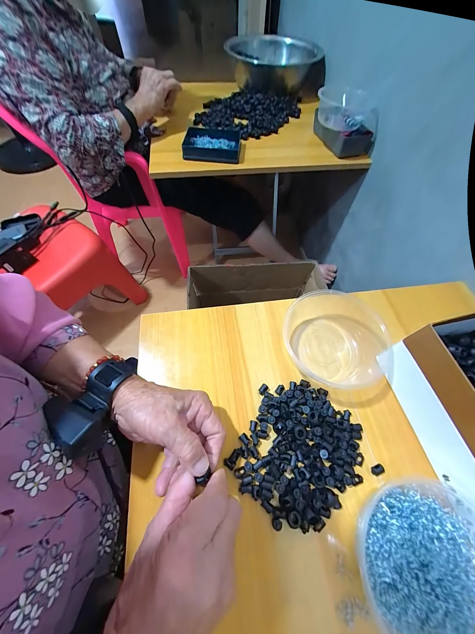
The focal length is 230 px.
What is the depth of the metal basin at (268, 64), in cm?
80.3
